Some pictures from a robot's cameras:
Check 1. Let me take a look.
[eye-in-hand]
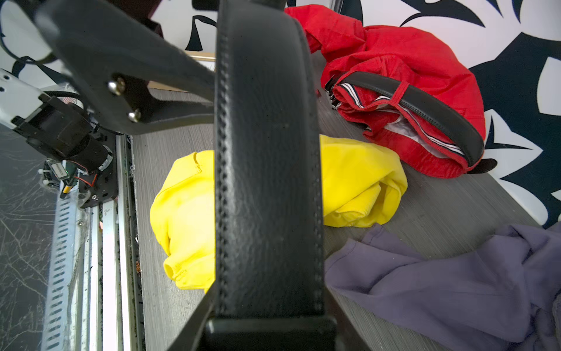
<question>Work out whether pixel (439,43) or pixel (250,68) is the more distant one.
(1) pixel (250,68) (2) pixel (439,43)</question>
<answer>(2) pixel (439,43)</answer>
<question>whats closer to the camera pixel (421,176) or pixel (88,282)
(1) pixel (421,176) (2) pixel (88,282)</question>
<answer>(2) pixel (88,282)</answer>
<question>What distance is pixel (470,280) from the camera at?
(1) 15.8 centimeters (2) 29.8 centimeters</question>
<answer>(2) 29.8 centimeters</answer>
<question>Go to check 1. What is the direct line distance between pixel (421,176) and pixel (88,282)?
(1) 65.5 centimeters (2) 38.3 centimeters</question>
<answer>(1) 65.5 centimeters</answer>
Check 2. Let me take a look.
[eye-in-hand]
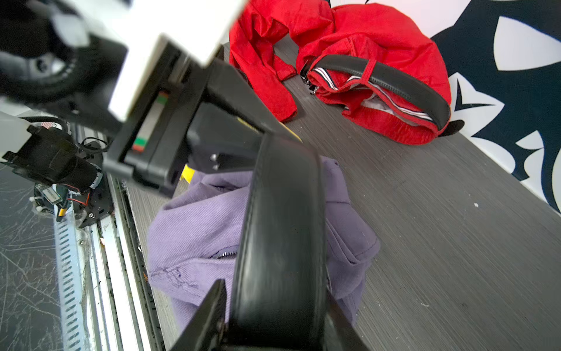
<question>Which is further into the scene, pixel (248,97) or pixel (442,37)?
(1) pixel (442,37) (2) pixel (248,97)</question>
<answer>(1) pixel (442,37)</answer>
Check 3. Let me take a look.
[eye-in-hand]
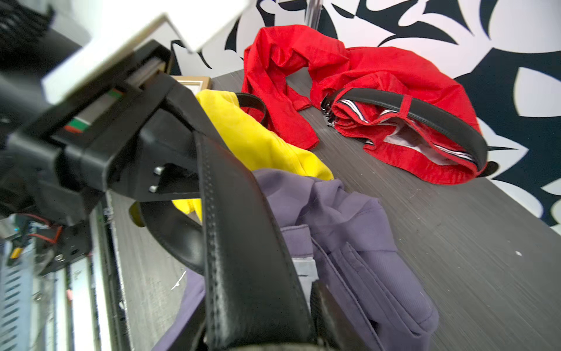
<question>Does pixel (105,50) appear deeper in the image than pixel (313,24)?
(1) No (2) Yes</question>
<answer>(1) No</answer>
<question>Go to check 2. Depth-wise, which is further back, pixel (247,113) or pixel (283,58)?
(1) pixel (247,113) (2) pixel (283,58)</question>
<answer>(2) pixel (283,58)</answer>
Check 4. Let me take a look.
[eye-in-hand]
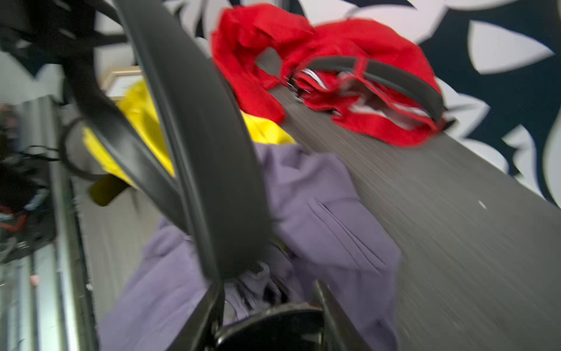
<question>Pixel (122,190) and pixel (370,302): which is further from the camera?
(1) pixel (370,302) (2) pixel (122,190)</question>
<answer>(2) pixel (122,190)</answer>
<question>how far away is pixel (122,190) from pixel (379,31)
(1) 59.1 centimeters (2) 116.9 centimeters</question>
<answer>(1) 59.1 centimeters</answer>
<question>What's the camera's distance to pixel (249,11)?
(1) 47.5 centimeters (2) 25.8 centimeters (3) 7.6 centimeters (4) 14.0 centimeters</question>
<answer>(1) 47.5 centimeters</answer>
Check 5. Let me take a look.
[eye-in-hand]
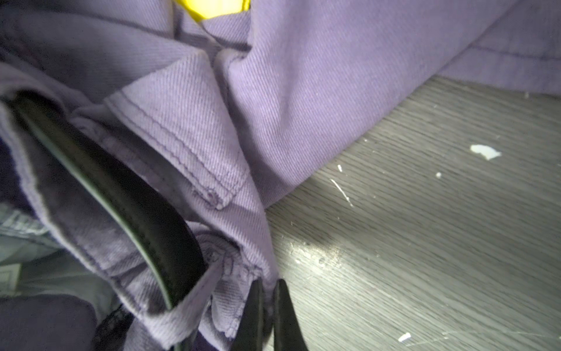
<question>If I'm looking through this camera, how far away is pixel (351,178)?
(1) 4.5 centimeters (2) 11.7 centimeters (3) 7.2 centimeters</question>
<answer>(2) 11.7 centimeters</answer>
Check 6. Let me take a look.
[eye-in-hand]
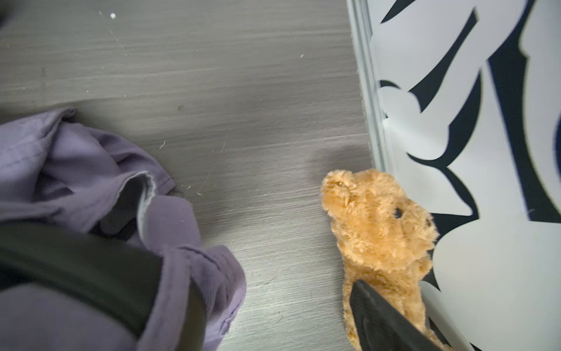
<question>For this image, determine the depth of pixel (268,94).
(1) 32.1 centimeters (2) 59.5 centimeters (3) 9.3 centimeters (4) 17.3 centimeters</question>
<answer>(1) 32.1 centimeters</answer>
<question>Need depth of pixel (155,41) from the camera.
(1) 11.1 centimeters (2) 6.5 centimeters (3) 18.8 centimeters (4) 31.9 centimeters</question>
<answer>(4) 31.9 centimeters</answer>
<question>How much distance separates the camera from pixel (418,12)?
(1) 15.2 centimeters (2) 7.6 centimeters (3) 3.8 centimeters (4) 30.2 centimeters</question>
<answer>(4) 30.2 centimeters</answer>
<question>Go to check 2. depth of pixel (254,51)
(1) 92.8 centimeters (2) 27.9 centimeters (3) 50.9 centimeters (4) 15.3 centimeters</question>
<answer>(3) 50.9 centimeters</answer>
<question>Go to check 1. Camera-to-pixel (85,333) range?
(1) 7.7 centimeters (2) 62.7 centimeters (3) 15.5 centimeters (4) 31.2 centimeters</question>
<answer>(4) 31.2 centimeters</answer>
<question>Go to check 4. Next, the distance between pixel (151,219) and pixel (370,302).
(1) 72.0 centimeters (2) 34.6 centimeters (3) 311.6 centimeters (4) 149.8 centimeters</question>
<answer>(2) 34.6 centimeters</answer>
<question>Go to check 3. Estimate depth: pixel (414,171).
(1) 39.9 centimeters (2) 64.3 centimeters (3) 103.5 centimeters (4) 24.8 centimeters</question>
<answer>(1) 39.9 centimeters</answer>
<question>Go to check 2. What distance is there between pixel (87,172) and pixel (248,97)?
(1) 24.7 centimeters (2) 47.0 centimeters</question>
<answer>(2) 47.0 centimeters</answer>
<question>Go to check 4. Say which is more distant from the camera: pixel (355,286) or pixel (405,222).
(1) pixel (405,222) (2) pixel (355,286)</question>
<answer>(1) pixel (405,222)</answer>
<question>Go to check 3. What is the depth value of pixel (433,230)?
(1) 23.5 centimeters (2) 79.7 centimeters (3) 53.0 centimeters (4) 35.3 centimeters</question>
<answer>(4) 35.3 centimeters</answer>
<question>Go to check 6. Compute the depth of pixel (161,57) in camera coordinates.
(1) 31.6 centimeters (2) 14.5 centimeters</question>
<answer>(1) 31.6 centimeters</answer>
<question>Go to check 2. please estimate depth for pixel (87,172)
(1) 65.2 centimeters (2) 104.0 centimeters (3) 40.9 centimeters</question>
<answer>(3) 40.9 centimeters</answer>
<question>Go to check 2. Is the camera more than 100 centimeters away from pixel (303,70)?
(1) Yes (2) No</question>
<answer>(2) No</answer>
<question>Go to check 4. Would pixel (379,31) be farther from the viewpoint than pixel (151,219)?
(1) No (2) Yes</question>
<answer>(2) Yes</answer>
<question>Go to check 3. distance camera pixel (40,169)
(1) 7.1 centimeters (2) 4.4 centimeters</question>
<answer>(1) 7.1 centimeters</answer>
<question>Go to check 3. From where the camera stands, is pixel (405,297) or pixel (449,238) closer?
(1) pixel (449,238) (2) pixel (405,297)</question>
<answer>(2) pixel (405,297)</answer>
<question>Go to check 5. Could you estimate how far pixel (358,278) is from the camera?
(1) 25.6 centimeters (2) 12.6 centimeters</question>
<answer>(2) 12.6 centimeters</answer>
